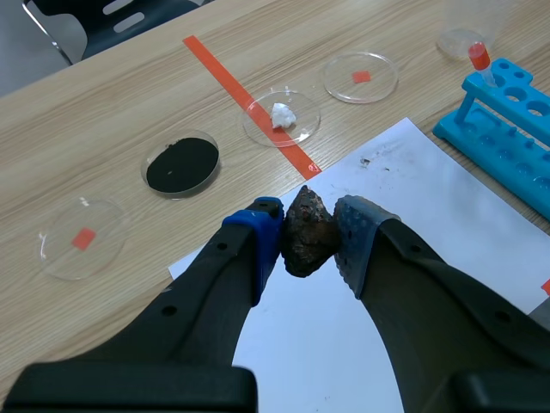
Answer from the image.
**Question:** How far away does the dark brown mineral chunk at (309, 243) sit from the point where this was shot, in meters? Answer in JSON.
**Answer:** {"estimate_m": 0.141}

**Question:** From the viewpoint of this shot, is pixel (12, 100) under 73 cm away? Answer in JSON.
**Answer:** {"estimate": true}

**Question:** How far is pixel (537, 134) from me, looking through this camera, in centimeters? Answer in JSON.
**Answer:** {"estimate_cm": 27.0}

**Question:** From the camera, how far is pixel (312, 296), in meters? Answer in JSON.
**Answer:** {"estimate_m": 0.290}

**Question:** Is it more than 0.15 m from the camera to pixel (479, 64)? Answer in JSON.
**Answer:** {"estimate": true}

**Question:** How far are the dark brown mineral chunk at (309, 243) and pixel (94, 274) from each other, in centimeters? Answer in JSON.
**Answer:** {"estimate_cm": 26.5}

